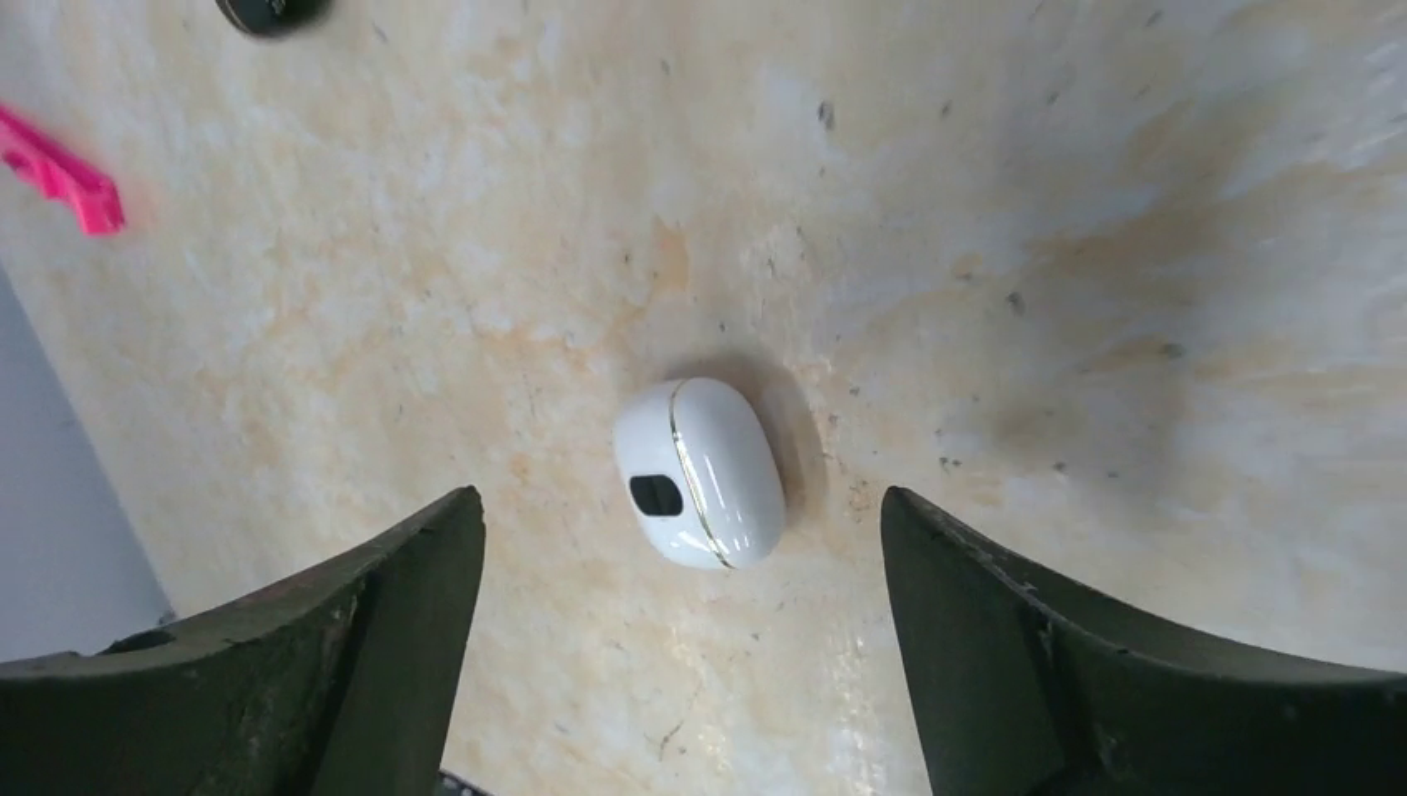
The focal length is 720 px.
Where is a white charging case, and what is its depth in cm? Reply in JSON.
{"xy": [696, 463], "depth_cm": 18.1}
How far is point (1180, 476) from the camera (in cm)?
14.0
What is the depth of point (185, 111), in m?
0.313
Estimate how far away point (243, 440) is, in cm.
41.3
